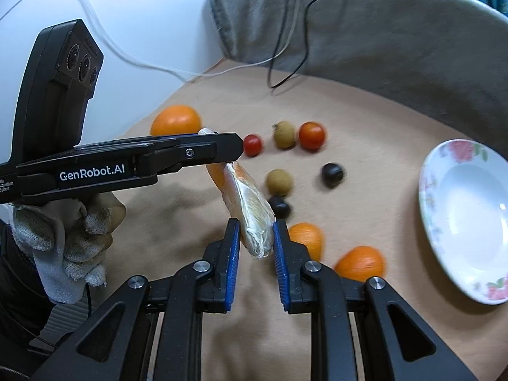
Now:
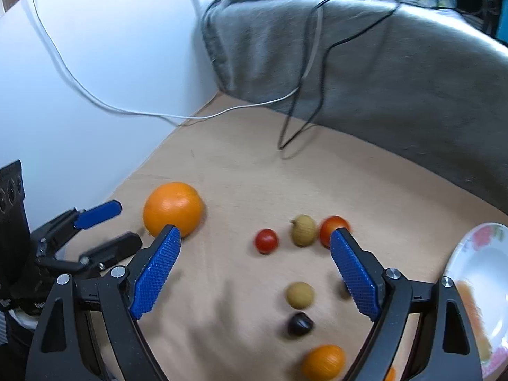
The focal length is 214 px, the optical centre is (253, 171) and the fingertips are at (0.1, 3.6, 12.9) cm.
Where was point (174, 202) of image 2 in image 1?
[178, 117]
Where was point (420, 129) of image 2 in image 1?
[388, 65]
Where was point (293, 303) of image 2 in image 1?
[272, 190]
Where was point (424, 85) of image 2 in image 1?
[384, 25]
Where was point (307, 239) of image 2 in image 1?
[287, 139]
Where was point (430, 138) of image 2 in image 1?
[399, 73]
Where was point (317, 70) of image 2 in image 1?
[301, 27]
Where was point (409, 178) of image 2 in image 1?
[386, 109]
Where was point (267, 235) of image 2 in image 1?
[252, 138]
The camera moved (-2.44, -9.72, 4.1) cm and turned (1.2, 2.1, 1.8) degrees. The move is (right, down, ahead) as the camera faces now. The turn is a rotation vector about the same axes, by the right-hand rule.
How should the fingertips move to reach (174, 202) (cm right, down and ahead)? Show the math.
Same point in image 1: (178, 117)
Lens distortion: too large to triangulate
Depth ≈ 21.7 cm
Right of the camera ≈ -8.6 cm
Down from the camera ≈ 3.4 cm
Offset = (right, down, depth) - fingertips = (-8.6, 3.4, 21.7) - (0.1, 3.6, 12.9) = (-8.7, -0.2, 8.8) cm
Between the fingers? no
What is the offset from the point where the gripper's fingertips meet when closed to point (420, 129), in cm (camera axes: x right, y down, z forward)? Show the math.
Same point in image 1: (388, 65)
Lens distortion: too large to triangulate
Depth ≈ 19.3 cm
Right of the camera ≈ 19.8 cm
Down from the camera ≈ -5.0 cm
Offset = (right, down, depth) - fingertips = (19.8, -5.0, 19.3) - (0.1, 3.6, 12.9) = (19.7, -8.6, 6.4) cm
Between the fingers? no
